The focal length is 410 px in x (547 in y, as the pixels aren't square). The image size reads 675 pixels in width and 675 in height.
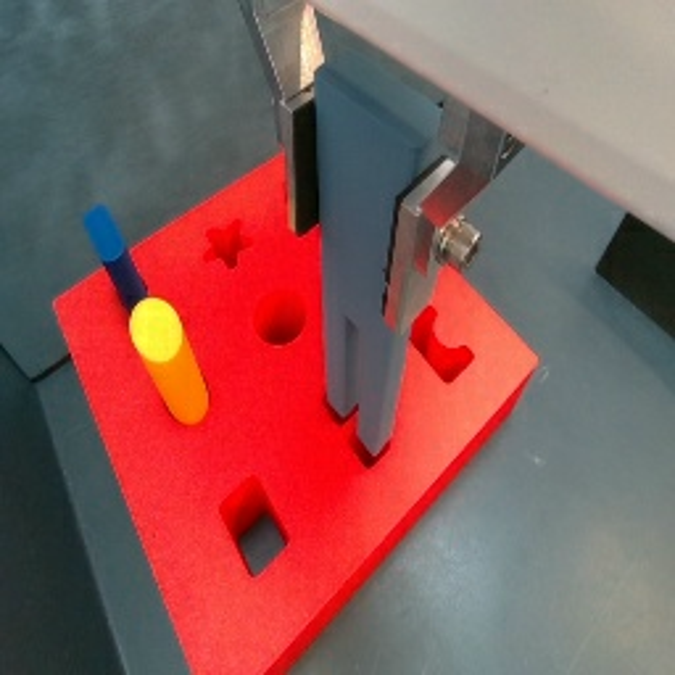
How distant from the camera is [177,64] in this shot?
0.332 m

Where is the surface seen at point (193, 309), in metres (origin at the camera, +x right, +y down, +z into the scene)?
(-0.091, -0.015, 0.276)

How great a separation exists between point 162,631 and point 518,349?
0.249 meters

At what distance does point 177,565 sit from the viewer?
20.5 centimetres

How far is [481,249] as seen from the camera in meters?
0.365

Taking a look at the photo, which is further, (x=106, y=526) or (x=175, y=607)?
(x=106, y=526)

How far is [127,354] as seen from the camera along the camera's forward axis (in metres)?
0.260

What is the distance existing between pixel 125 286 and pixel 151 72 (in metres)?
0.160

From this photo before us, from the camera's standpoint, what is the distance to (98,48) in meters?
0.307

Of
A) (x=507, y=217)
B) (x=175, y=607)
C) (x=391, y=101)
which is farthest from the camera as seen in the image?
(x=507, y=217)

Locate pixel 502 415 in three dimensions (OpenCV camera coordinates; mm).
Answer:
(112, 37, 268)

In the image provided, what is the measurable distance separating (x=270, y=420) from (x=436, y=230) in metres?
0.158

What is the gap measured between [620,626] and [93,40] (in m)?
0.455

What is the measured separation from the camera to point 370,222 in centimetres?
13.6

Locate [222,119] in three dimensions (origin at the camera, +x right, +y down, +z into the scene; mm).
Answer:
(-91, -141, 352)

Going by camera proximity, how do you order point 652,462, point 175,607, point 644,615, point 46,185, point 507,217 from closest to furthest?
point 175,607 → point 644,615 → point 652,462 → point 46,185 → point 507,217

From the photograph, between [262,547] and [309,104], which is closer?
[309,104]

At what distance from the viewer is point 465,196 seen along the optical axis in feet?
0.331

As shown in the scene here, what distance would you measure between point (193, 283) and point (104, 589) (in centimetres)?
15.3

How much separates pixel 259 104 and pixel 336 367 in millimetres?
239

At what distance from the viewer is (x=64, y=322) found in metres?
0.271

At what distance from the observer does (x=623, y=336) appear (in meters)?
0.322

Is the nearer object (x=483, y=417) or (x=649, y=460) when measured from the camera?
(x=483, y=417)
